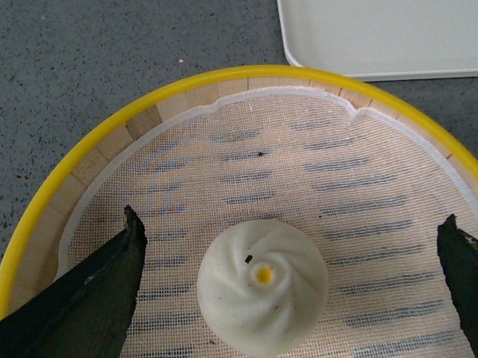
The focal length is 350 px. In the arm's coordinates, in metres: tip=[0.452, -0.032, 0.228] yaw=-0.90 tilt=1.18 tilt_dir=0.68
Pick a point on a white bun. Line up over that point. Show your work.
White bun: pixel (261, 288)
Going straight down, the gripper lands at: (279, 285)
Error right in the image ≈ -0.007 m
Error up in the image ≈ -0.001 m
Image right, in the arm's axes = (cos(yaw), sin(yaw)) = (cos(-0.90), sin(-0.90)) = (0.622, -0.783)
Image up, in the arm's axes = (-sin(yaw), cos(yaw)) = (0.783, 0.622)
Move = error right × image right + error up × image up = -0.007 × (0.622, -0.783) + (-0.001) × (0.783, 0.622) = (-0.005, 0.005) m
New position = tip + move = (0.452, -0.032) + (-0.005, 0.005) = (0.447, -0.027) m
Length of the move = √((-0.005)² + 0.005²) = 0.007 m
Lined up before the move (within 0.02 m)? 0.007 < 0.02, so yes
